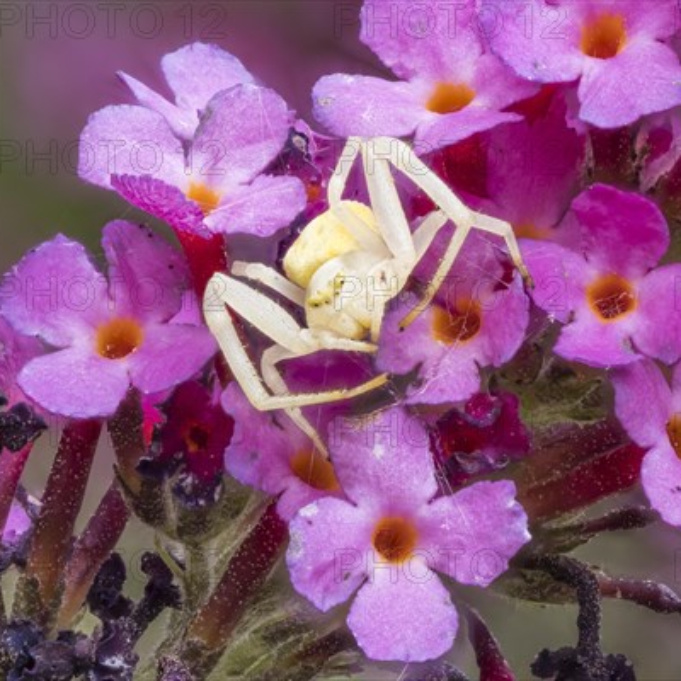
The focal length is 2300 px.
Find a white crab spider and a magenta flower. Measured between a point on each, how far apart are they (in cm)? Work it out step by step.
White crab spider: pixel (341, 278), depth ≈ 9.7 cm
Magenta flower: pixel (400, 540), depth ≈ 9.1 cm
Gap in the image plane ≈ 1.1 cm
Depth gap = 9.7 − 9.1 = 0.6 cm
Total distance = √(gap in the image plane² + depth gap²) = √(1.1² + 0.6²) = 1.3 cm
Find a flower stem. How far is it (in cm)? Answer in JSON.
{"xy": [60, 515], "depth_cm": 10.1}
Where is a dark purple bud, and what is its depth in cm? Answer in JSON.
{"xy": [479, 436], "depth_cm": 9.2}
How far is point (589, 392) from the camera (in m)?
0.096
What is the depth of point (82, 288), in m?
0.095
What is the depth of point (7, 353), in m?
0.099
